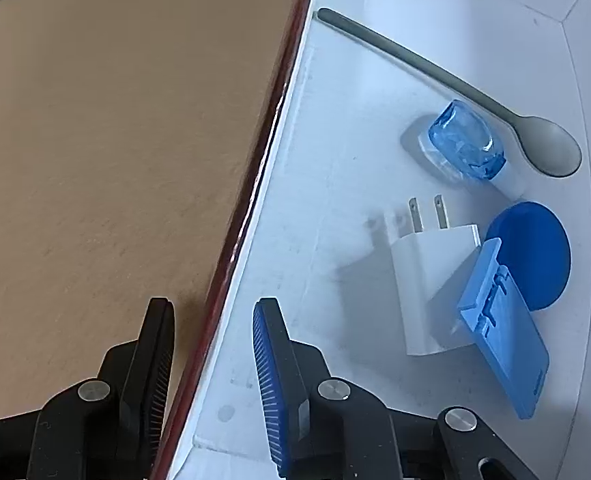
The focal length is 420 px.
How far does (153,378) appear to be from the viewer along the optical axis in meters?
0.08

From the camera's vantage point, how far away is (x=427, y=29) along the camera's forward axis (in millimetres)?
213

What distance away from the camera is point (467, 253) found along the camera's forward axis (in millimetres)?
157

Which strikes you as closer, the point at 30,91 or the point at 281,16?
the point at 30,91

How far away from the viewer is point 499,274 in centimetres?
15.5

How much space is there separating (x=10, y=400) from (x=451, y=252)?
19.2 cm

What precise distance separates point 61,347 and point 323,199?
12.7cm

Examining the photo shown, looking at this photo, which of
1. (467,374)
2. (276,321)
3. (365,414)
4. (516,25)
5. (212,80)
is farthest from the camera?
(516,25)

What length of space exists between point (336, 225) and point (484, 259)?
0.207ft

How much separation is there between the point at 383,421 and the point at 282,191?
0.390 ft

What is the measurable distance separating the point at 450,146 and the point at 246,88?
0.10m

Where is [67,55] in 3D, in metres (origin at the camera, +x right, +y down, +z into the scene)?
(-0.120, -0.099, 0.185)

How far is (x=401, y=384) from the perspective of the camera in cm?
16.3

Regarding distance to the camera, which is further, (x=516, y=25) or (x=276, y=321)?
(x=516, y=25)

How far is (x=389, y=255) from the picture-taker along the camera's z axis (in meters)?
0.18

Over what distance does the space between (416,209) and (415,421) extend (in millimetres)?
107

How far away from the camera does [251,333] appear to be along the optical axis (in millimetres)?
161

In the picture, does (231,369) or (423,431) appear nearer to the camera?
(423,431)

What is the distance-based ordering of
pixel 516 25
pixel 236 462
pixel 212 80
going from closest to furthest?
pixel 236 462
pixel 212 80
pixel 516 25

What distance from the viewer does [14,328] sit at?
5.86 inches

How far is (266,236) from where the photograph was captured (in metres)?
0.17

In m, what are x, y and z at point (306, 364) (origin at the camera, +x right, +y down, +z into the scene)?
(0.003, 0.027, 0.090)

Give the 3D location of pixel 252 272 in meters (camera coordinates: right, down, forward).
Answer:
(-0.017, 0.013, 0.167)
